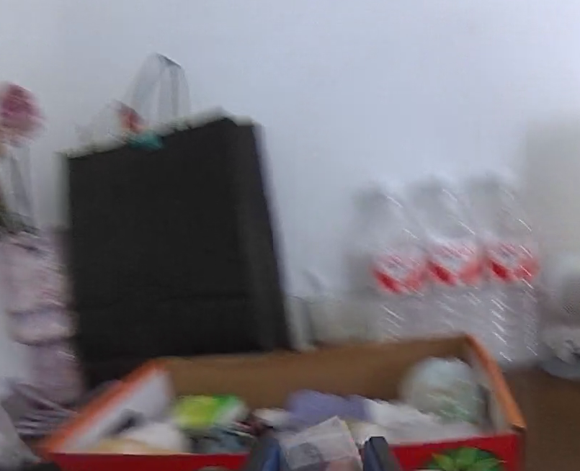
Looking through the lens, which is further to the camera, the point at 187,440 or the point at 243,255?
the point at 243,255

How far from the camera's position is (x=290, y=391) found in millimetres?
518

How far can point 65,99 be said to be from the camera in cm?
74.8

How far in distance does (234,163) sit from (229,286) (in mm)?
131

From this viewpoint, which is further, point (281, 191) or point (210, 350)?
point (281, 191)

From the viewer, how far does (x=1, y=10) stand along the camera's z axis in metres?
0.78

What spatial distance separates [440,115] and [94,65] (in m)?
0.49

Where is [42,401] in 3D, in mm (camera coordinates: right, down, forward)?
(-325, 203, 619)

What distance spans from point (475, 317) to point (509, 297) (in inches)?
1.72

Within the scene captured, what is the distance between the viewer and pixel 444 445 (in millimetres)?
271

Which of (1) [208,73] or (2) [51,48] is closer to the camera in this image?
(1) [208,73]

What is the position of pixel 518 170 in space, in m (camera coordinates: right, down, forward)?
(0.262, -0.082, 0.583)

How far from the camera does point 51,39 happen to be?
75.0cm

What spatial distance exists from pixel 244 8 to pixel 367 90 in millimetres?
200

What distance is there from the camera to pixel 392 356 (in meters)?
0.49

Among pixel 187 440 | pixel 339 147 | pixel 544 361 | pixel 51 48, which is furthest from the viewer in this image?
pixel 51 48

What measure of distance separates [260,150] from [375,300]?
226mm

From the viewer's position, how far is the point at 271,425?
1.569ft

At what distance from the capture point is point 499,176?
560 mm

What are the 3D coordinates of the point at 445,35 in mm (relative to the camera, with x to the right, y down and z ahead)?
(180, -245, 595)

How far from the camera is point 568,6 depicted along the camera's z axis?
547 mm

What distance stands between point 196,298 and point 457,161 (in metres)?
0.34

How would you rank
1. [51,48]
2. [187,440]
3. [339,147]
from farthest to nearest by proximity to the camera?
[51,48] > [339,147] > [187,440]
